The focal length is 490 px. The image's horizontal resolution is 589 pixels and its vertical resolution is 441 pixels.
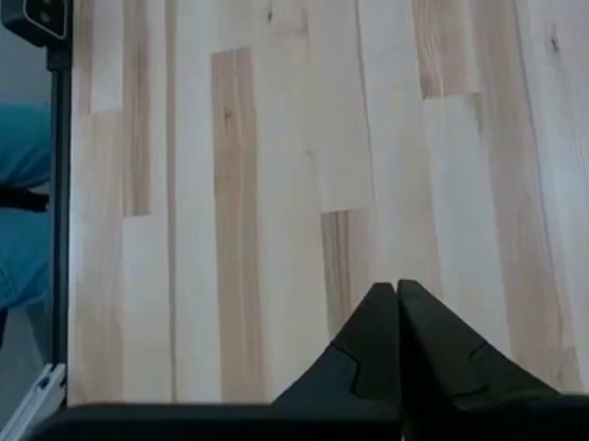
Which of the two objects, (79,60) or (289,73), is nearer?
(289,73)

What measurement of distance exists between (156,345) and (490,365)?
381 mm

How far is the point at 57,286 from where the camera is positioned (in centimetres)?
44.9

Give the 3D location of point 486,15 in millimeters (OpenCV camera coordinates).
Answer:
(149, -159, 368)

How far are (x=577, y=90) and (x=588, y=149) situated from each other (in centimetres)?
4.5

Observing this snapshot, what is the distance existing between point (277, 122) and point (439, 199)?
14.6 centimetres

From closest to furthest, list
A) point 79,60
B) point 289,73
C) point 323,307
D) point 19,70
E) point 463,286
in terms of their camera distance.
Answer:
point 463,286, point 323,307, point 289,73, point 79,60, point 19,70

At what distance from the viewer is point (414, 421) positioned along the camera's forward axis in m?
0.082

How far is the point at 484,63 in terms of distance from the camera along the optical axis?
0.363 metres

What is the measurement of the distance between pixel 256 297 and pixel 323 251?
0.064 m

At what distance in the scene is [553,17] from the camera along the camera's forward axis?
1.157ft

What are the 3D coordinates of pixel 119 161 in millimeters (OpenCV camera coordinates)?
(-152, -51, 448)

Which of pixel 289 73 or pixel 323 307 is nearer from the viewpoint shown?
pixel 323 307

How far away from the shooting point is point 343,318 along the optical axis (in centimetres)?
36.7

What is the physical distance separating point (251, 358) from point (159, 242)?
12.5 cm

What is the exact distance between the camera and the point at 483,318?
13.25 inches

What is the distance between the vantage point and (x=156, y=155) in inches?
17.24

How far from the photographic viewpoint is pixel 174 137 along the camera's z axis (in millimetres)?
435

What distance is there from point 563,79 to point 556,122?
0.033 metres

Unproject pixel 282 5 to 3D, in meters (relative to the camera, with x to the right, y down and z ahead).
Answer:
(-0.009, -0.185, 0.424)

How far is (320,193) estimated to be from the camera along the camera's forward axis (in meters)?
0.388

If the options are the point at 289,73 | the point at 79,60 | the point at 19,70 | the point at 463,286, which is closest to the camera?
the point at 463,286

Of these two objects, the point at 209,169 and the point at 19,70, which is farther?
the point at 19,70
